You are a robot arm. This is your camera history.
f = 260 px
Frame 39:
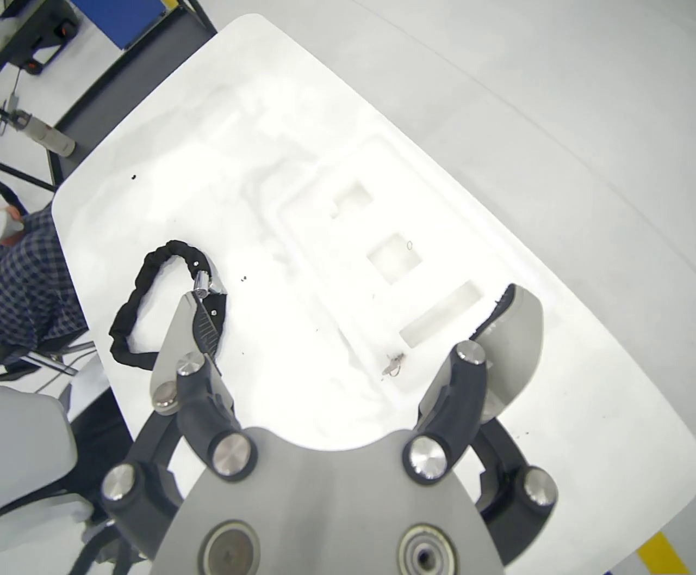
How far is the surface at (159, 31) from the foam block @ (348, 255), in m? 1.272 meters
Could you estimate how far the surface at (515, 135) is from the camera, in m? 0.888 meters
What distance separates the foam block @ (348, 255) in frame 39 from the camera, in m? 0.323 meters
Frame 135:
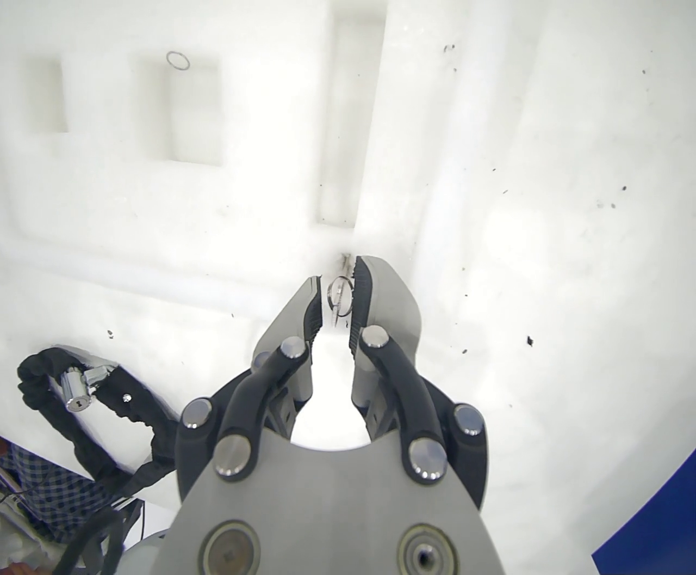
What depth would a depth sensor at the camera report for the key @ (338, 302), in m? 0.189 meters
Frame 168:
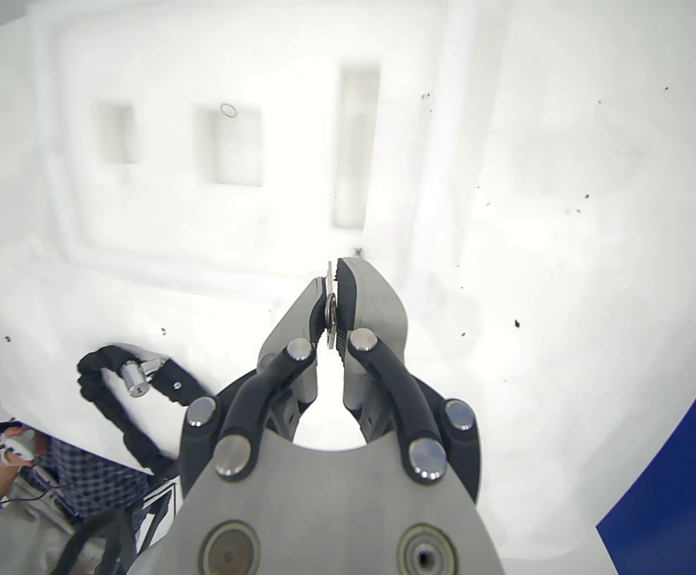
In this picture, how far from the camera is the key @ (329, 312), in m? 0.117 meters
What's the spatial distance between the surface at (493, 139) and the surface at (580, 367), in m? 0.210 meters
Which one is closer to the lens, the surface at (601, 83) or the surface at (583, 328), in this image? the surface at (601, 83)
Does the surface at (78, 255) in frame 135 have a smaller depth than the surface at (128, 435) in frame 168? yes
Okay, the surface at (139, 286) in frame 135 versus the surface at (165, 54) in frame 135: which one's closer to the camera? the surface at (165, 54) in frame 135
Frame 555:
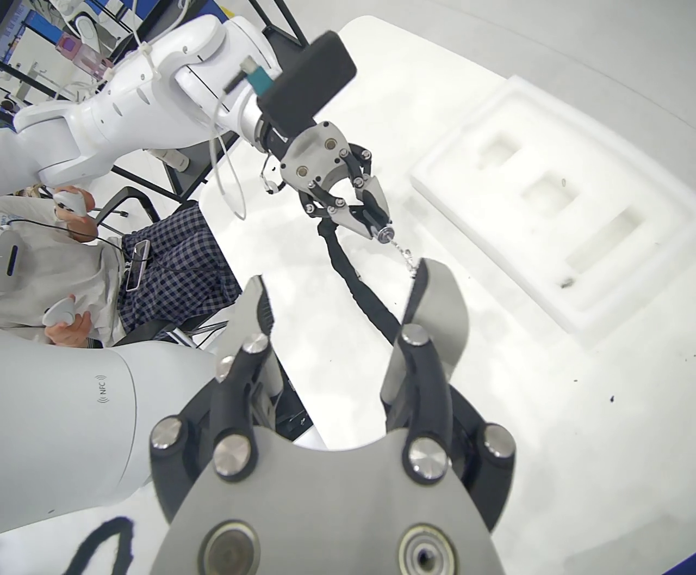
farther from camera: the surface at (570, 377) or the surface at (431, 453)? the surface at (570, 377)
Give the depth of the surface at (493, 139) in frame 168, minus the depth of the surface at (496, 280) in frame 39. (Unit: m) -0.111 meters
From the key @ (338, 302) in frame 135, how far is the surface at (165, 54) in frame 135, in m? 0.181 meters
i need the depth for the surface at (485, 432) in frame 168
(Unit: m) 0.257 meters
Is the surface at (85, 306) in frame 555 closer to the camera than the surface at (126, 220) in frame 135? no
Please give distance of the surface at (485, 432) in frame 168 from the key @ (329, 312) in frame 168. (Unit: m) 0.253 meters
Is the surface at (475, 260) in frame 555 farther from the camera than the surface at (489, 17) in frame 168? yes
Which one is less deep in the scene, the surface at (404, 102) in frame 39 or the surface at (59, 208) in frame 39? the surface at (59, 208) in frame 39
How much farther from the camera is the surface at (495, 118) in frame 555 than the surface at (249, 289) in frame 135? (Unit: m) 0.170 meters
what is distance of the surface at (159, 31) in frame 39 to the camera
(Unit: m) 0.895 meters
